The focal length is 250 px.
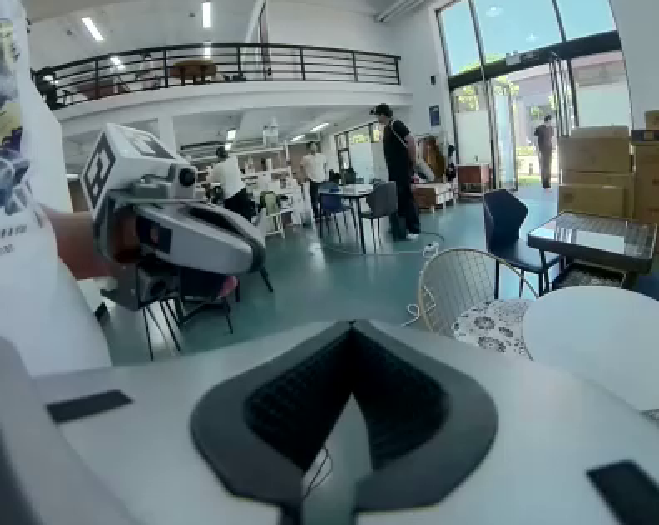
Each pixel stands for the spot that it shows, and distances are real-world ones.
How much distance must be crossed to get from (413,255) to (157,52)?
18.224ft

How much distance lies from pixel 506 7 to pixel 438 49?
5.694 feet

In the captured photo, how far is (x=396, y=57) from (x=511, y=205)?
225.28 inches

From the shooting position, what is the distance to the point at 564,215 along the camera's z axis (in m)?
1.213

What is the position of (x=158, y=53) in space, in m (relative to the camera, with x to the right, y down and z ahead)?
(-3.433, -3.721, 3.289)

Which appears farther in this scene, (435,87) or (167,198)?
(435,87)

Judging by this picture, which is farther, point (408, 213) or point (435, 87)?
point (435, 87)

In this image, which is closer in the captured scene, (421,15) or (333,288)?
(333,288)

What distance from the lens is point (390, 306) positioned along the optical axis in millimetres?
1997

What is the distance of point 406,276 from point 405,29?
615.9 cm

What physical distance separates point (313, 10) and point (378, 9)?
1738mm

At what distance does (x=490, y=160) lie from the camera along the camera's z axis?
13.929 feet

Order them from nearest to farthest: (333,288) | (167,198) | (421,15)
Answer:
(167,198) → (333,288) → (421,15)

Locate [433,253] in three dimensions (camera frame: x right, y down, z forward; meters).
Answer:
(1.175, -0.075, 2.726)

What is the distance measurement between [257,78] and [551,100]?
18.355 feet

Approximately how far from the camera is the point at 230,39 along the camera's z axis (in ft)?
16.779

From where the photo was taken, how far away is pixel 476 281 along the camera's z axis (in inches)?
78.17

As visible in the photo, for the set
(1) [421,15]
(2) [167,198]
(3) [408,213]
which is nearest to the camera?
(2) [167,198]

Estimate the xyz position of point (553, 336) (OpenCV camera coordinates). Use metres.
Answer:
(0.574, 0.228, 0.526)

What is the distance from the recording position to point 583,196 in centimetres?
175.5

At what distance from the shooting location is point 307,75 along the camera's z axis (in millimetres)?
4286

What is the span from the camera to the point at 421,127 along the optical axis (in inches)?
199.80

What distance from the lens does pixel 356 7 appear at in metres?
3.964
